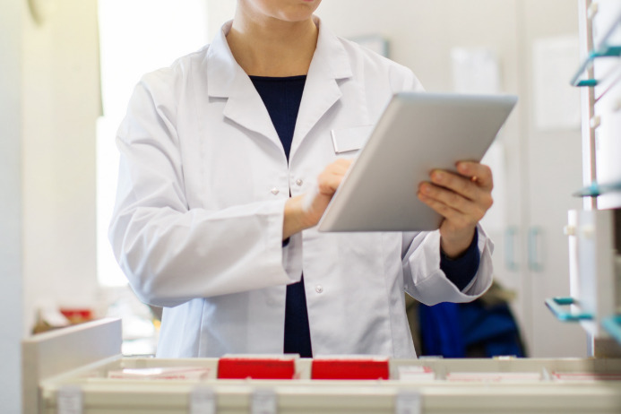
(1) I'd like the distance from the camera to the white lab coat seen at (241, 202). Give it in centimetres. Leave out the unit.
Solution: 158.6
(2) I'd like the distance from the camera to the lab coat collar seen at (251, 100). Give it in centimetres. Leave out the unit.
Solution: 162.5
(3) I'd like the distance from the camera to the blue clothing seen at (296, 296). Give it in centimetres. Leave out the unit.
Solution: 157.6
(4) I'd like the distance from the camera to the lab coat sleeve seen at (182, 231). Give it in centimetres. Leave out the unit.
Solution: 144.8
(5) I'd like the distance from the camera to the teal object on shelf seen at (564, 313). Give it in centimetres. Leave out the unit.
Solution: 121.8
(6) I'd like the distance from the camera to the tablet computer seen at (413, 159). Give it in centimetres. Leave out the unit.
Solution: 123.8
